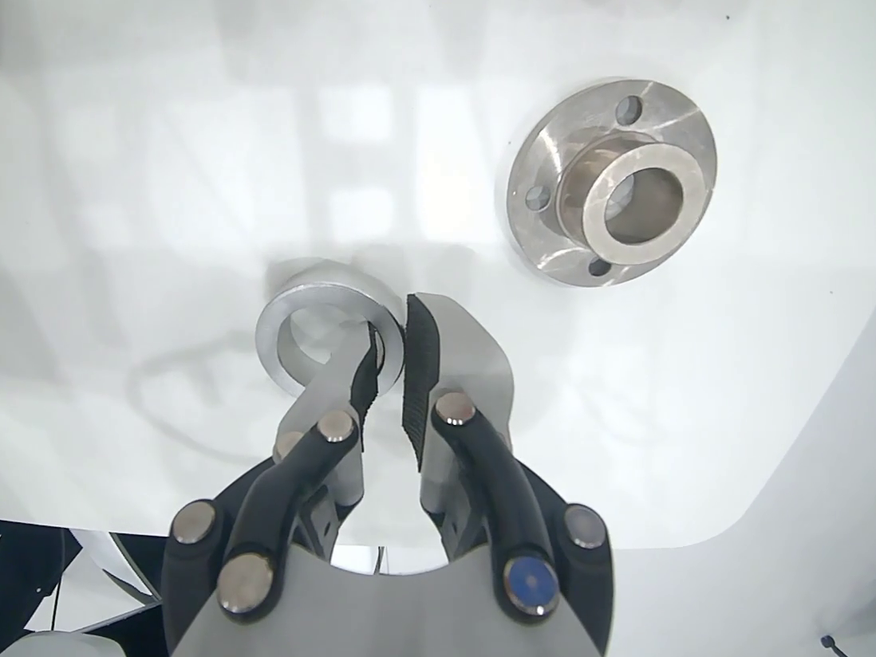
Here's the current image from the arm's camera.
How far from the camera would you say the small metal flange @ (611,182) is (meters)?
0.093

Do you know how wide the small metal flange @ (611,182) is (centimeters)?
6.0

